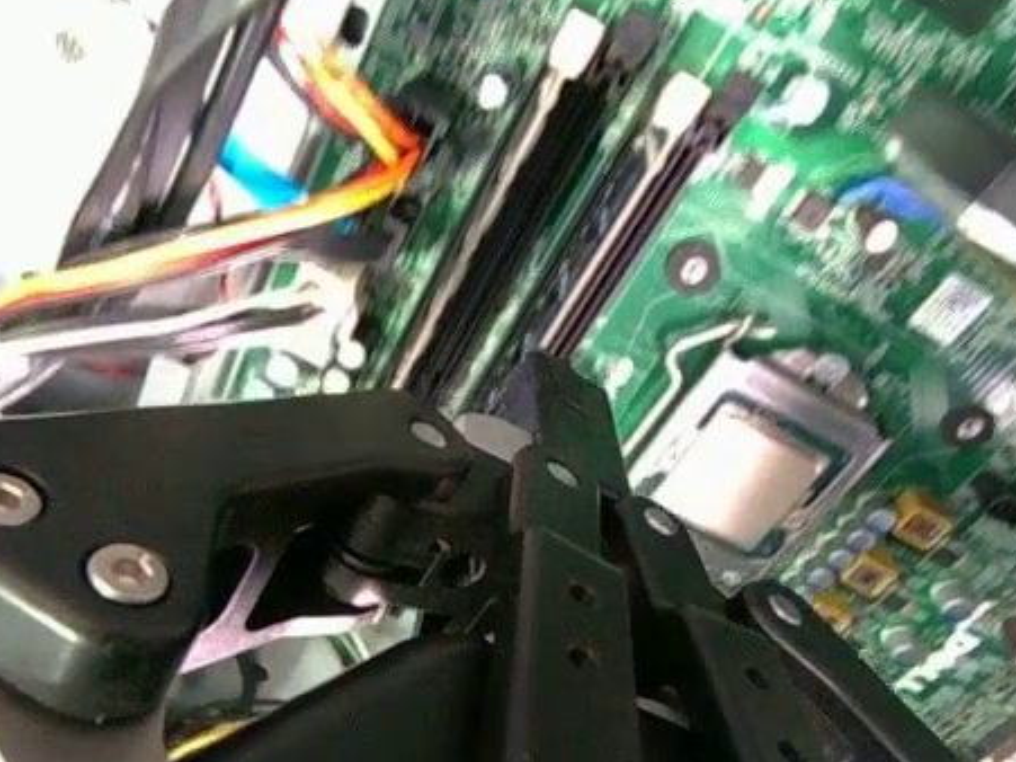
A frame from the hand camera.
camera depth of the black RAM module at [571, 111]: 0.169m
